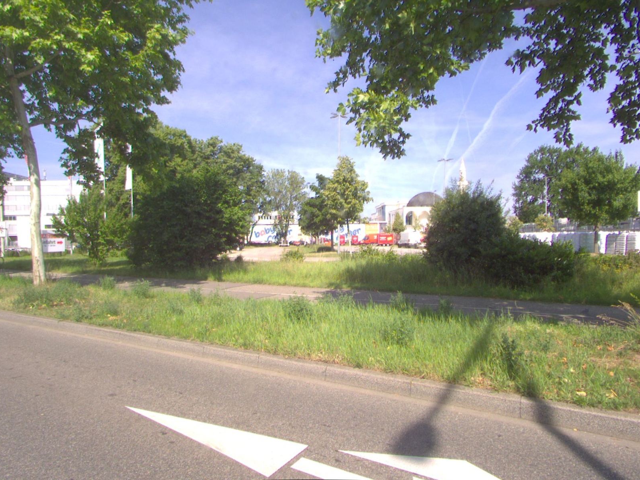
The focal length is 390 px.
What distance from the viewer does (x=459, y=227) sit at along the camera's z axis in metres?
13.0

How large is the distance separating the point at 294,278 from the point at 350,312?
8.91 meters

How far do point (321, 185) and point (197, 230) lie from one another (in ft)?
73.9

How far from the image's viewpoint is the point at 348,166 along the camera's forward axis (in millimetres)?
23603

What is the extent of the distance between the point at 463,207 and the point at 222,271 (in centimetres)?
1020

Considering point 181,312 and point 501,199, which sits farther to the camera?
point 501,199

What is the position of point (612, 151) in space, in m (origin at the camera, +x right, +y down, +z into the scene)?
(19.96, -5.79, 27.52)

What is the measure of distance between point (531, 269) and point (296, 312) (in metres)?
8.39

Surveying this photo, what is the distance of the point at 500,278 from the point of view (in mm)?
12251

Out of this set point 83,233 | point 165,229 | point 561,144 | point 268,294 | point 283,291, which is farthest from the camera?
point 83,233

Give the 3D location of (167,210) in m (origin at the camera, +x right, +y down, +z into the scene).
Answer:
(-6.84, -1.29, 17.48)

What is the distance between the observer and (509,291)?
1149 centimetres

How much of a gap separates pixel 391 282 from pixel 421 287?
1.31 meters

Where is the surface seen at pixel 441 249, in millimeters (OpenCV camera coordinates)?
(4034, 299, 13268)

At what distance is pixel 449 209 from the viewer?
13.9m

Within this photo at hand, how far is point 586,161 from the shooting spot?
2951 cm

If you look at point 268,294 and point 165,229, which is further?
point 165,229

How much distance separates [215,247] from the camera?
767 inches

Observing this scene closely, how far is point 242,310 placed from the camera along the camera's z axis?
7.81m

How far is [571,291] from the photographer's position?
419 inches

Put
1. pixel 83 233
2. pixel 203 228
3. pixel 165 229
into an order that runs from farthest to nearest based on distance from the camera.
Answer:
pixel 83 233 → pixel 203 228 → pixel 165 229

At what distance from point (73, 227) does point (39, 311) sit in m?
17.6
